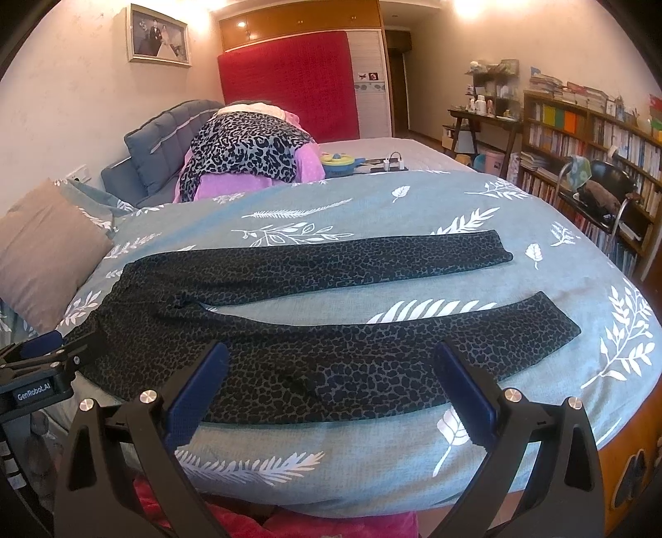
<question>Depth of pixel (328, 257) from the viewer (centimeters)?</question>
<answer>approximately 47.1 cm</answer>
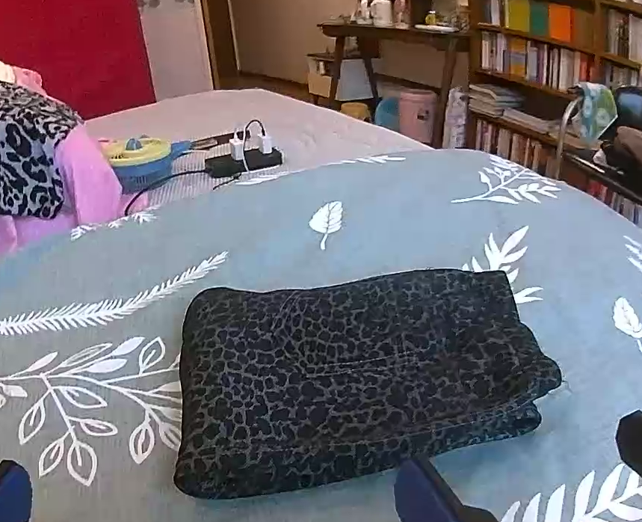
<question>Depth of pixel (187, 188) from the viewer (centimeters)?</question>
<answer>approximately 120.5 cm</answer>
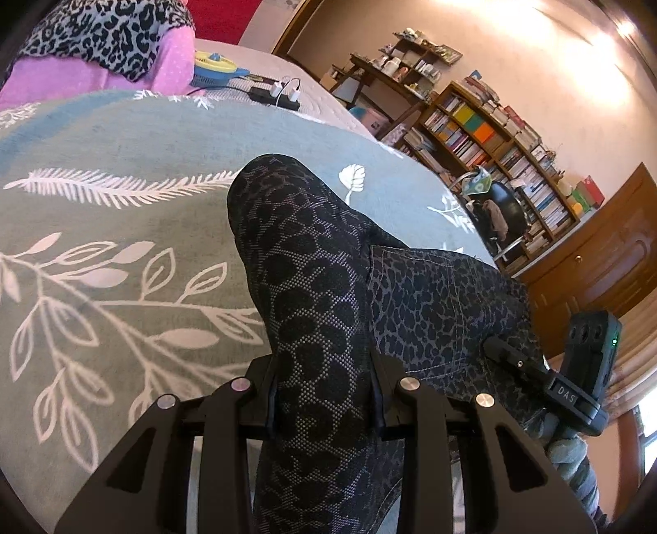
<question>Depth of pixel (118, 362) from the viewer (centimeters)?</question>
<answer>approximately 11.4 cm</answer>
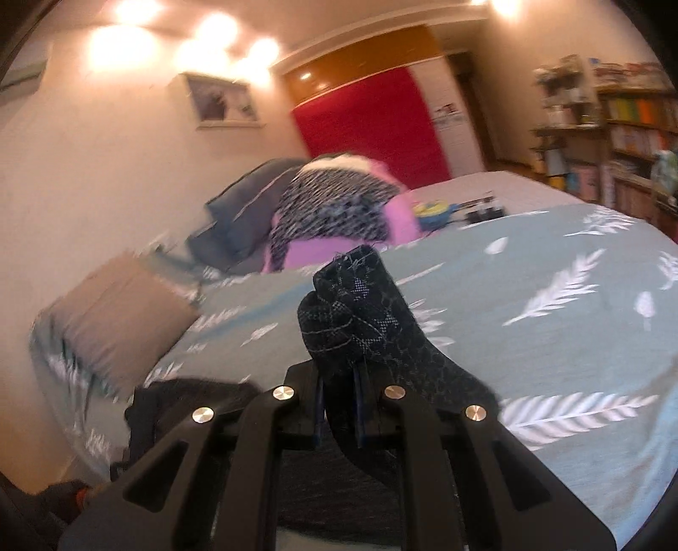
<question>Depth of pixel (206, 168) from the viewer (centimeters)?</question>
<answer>approximately 157.8 cm</answer>
